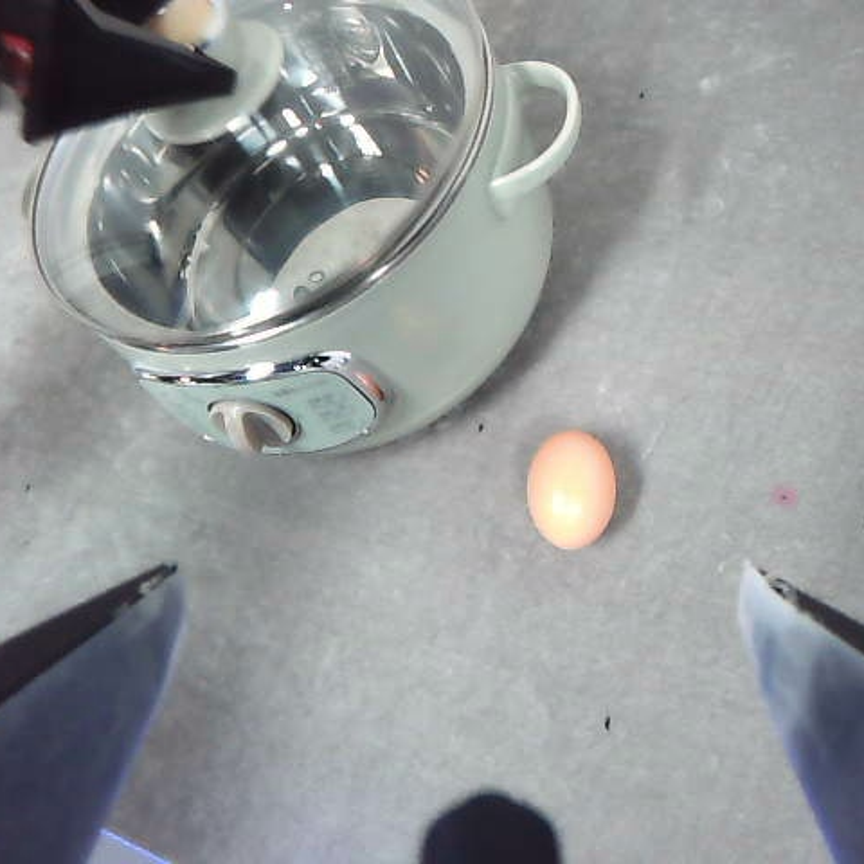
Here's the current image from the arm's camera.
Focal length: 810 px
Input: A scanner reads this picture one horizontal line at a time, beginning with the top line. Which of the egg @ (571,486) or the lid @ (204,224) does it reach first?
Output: The lid
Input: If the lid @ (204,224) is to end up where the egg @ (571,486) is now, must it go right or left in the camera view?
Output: Right
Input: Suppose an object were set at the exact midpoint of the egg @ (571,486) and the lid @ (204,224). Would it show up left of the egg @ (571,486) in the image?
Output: Yes
